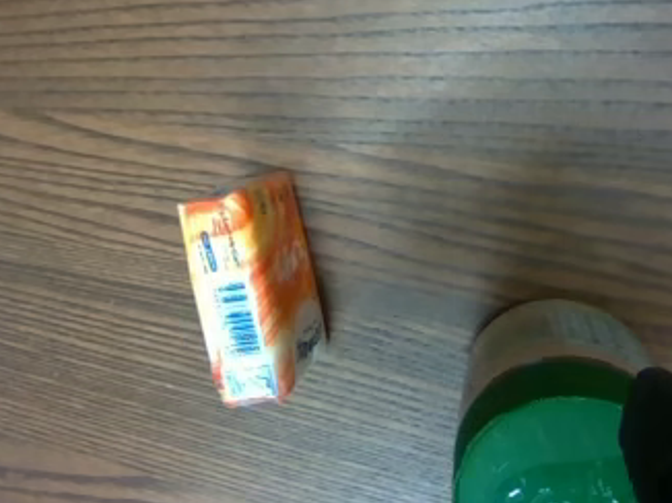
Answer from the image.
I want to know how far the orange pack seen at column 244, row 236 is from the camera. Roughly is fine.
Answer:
9 in
